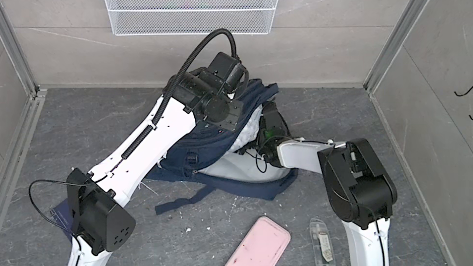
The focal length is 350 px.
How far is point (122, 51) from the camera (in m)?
1.16
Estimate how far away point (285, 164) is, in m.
0.79
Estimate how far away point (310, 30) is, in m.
1.10
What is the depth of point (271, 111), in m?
0.85
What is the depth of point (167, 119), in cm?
55.3
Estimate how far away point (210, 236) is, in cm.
90.2
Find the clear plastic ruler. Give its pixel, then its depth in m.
(322, 243), 0.871 m
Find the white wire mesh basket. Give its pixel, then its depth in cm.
(133, 8), 95.6 cm
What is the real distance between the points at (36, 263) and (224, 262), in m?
0.45
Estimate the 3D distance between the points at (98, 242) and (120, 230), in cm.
4.0
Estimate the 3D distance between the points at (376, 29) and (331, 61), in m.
0.16
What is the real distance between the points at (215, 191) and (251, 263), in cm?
21.0
